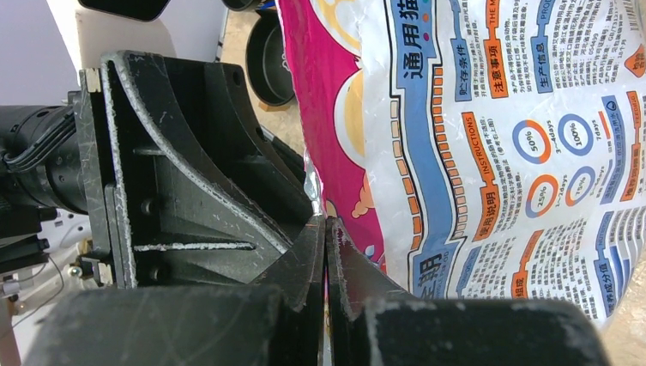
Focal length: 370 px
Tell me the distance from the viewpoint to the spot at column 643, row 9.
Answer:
289 millimeters.
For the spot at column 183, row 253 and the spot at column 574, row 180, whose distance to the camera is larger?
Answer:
The spot at column 574, row 180.
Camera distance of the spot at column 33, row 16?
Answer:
506 millimeters.
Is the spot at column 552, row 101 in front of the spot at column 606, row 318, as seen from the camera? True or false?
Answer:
True.
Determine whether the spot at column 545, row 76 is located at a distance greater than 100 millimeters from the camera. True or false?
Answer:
True.
